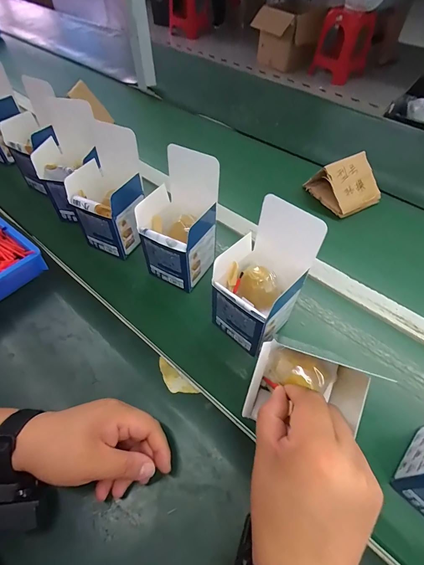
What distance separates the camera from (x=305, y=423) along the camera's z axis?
214 mm

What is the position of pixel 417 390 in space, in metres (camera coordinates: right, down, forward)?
(0.265, 0.139, 0.390)

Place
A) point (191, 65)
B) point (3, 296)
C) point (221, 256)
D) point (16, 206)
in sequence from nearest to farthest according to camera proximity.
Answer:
point (221, 256) → point (3, 296) → point (16, 206) → point (191, 65)

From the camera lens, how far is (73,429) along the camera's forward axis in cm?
28.4

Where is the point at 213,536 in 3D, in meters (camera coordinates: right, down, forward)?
(0.001, 0.252, 0.299)

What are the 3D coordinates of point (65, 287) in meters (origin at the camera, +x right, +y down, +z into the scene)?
(-0.231, 0.008, 0.475)

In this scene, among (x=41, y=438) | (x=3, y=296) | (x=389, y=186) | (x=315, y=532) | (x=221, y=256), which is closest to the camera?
(x=315, y=532)

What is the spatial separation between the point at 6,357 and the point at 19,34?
43.25 inches

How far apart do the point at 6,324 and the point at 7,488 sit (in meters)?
0.231

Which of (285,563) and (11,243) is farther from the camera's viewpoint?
(11,243)

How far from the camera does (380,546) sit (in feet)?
0.977

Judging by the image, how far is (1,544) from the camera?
279mm

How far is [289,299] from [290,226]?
8.8cm

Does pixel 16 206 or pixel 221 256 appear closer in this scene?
pixel 221 256

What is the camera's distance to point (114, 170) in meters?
0.577

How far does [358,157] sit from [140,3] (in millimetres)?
895

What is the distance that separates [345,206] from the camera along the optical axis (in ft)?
1.889

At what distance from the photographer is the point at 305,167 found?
0.812 metres

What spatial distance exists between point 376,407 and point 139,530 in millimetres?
306

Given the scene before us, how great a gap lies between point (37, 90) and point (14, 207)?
40.9 centimetres

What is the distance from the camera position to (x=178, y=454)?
0.337 metres

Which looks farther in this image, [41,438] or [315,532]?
[41,438]

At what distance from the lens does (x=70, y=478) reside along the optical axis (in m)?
0.275
